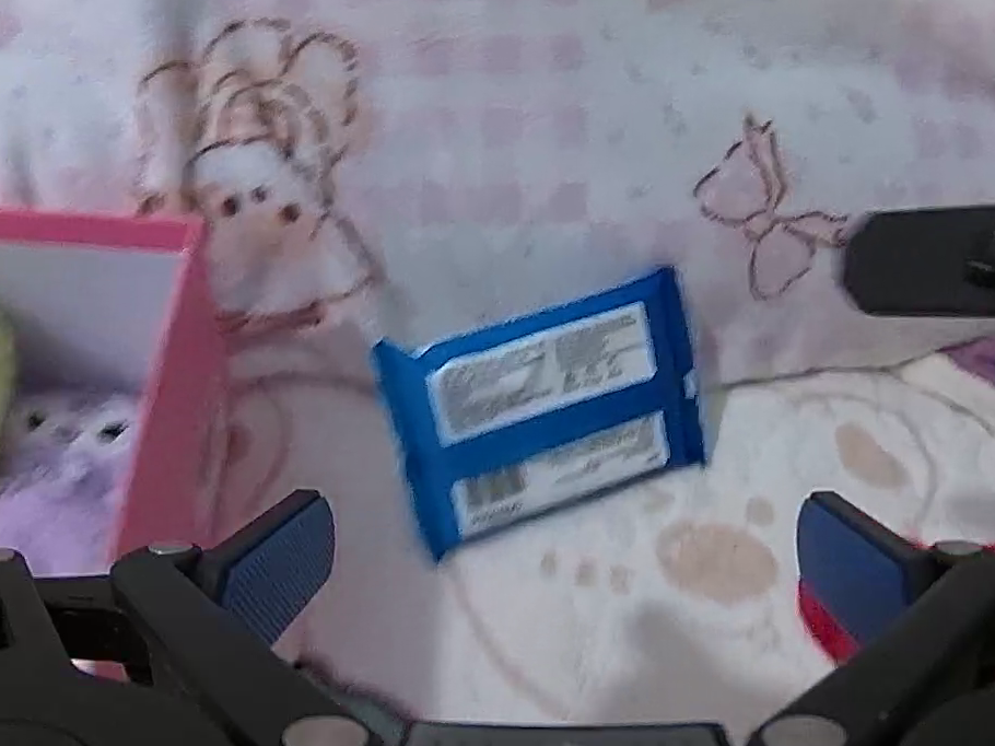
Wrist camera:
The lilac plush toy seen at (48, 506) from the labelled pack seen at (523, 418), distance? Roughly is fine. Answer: 17 cm
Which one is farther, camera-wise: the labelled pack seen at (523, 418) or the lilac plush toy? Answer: the labelled pack
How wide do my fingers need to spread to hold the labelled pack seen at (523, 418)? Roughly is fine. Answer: 7 cm
